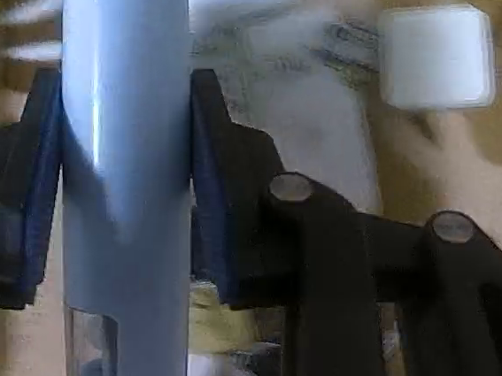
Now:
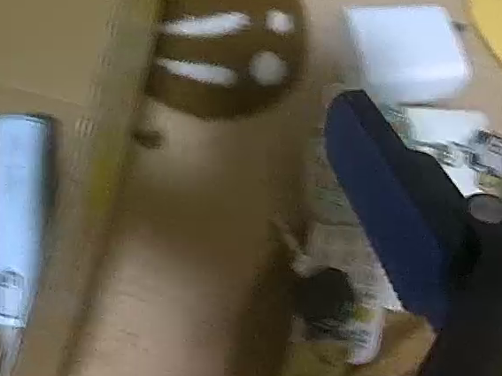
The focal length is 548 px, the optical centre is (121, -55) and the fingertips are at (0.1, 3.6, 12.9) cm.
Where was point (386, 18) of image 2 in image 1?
out of view
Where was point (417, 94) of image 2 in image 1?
[248, 10]
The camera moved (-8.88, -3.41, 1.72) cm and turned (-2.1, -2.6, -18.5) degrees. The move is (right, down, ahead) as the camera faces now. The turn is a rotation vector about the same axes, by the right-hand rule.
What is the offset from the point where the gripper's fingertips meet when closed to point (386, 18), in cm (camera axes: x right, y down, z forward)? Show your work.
Same point in image 1: out of view, so can't triangulate
Estimated depth: about 25.8 cm
Right of the camera: about 13.7 cm
Down from the camera: about 3.8 cm
Offset = (right, down, depth) - fingertips = (13.7, 3.8, 25.8) - (0.1, 3.6, 12.9) = (13.6, 0.2, 12.9) cm
Would the fingertips close on that exact spot? no
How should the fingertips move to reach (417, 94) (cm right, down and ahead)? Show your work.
Same point in image 1: (248, 10)
Lens distortion: too large to triangulate
Estimated depth: about 23.7 cm
Right of the camera: about 14.7 cm
Down from the camera: about 7.4 cm
Offset = (right, down, depth) - fingertips = (14.7, 7.4, 23.7) - (0.1, 3.6, 12.9) = (14.6, 3.8, 10.8) cm
Would the fingertips close on that exact spot? no
